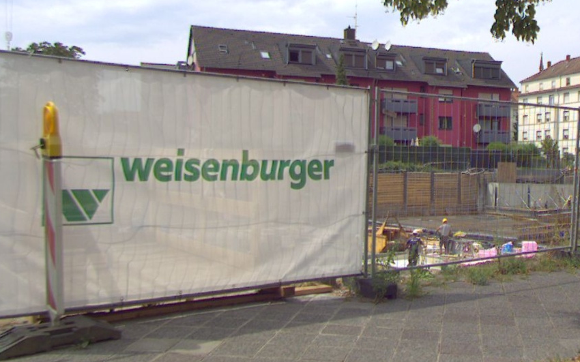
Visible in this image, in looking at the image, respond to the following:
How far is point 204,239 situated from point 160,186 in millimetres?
573

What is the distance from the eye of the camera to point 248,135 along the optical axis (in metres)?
5.99

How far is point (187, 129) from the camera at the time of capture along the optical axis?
5672 mm

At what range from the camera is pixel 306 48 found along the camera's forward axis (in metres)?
65.4

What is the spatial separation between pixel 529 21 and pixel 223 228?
10.1ft

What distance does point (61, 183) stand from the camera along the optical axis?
5217 millimetres

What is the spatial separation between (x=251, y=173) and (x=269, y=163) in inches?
7.7

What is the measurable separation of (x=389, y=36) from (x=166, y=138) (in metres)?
69.3

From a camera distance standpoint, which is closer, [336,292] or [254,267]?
[254,267]

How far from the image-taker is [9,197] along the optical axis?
5.09 metres

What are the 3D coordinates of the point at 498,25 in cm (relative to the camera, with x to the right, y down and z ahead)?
(178, -128, 557)

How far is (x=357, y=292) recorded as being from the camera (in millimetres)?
22362

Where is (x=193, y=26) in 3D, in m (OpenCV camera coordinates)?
(-8.96, -14.22, 67.02)

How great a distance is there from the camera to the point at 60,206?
16.4ft

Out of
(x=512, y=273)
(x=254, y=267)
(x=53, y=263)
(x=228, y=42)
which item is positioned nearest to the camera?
(x=53, y=263)

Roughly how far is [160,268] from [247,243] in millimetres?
775

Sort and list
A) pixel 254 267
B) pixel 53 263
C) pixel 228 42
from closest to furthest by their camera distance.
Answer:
pixel 53 263 → pixel 254 267 → pixel 228 42

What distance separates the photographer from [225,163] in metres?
5.89

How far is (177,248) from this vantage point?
5.68 m

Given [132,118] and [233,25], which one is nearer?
[132,118]

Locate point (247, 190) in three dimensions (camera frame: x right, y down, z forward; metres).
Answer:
(-0.35, 0.08, 6.03)

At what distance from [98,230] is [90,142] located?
64 cm

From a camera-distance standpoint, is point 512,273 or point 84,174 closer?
point 84,174
